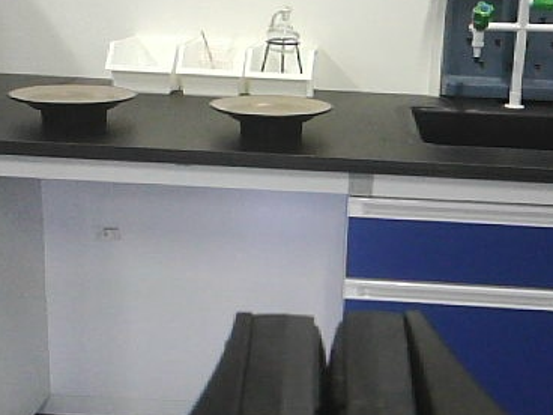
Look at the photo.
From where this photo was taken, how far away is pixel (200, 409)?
Measured from the camera, pixel (200, 409) is 90mm away.
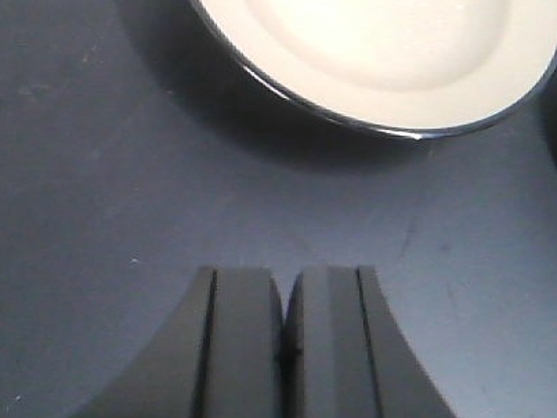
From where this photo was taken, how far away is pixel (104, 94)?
Measured from the camera, pixel (104, 94) is 347mm away.
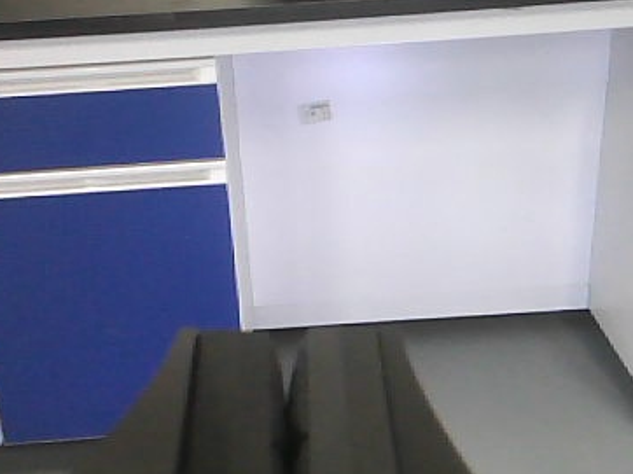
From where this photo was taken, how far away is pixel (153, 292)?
Measured from the camera, pixel (153, 292) is 1262mm away.
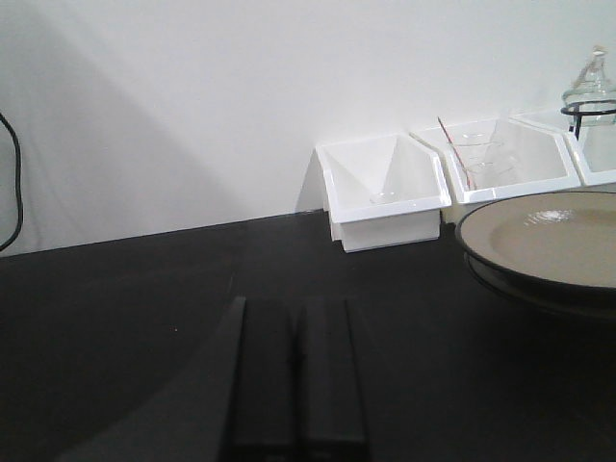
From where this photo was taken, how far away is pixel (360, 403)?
Measured from the camera, pixel (360, 403) is 80mm away.
